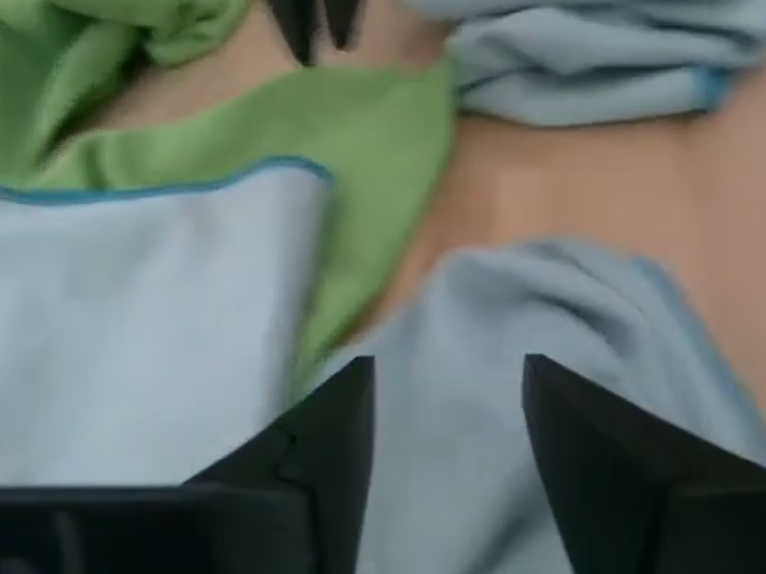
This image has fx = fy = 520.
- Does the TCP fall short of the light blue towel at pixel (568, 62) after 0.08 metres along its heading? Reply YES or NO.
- YES
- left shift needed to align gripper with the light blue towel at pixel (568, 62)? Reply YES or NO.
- NO
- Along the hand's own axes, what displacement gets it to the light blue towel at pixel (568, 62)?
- right by 0.053 metres, up by 0.071 metres, forward by 0.122 metres
